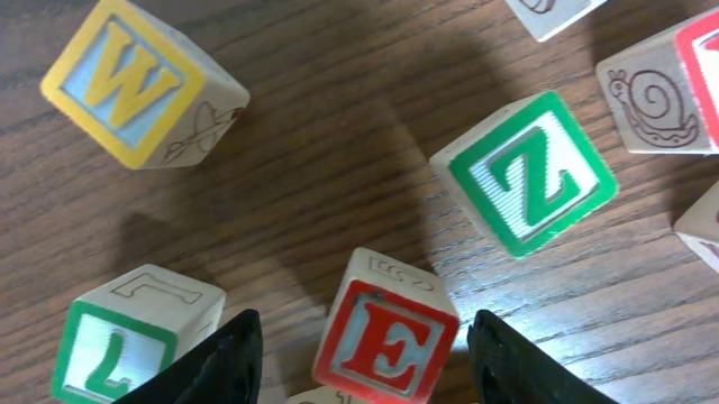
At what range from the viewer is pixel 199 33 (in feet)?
0.365

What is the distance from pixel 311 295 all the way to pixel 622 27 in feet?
0.413

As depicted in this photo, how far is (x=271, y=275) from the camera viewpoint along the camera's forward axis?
0.396ft

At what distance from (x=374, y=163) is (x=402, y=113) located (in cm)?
1.7

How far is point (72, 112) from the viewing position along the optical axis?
0.086 m

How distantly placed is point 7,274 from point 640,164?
21.2 cm

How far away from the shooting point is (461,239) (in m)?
0.117

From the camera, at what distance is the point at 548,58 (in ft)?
0.356

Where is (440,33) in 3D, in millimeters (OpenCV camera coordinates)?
(24, -51, 109)

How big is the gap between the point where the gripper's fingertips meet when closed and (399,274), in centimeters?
2.0

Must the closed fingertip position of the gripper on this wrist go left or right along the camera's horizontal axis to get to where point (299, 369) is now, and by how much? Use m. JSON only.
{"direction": "left", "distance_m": 0.021}

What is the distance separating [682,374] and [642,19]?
0.114m

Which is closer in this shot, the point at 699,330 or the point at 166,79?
the point at 166,79

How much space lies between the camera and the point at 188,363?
66 mm

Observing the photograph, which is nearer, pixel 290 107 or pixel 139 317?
pixel 139 317

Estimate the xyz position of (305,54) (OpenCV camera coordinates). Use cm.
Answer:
(-1.7, -4.5, 11.1)

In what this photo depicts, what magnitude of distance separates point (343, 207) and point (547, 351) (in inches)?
3.29

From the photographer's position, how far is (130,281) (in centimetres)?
10.7

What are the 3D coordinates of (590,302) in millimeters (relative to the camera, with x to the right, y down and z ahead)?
(74, 33, 118)

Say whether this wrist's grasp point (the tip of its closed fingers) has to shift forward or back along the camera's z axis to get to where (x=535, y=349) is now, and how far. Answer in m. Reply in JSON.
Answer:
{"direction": "back", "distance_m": 0.024}

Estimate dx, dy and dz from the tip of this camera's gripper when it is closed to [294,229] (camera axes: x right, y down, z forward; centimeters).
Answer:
(-2.1, -2.5, 2.3)

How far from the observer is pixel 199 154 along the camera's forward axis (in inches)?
4.34

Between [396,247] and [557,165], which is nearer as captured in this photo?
[557,165]

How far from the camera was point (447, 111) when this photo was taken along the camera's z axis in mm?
112
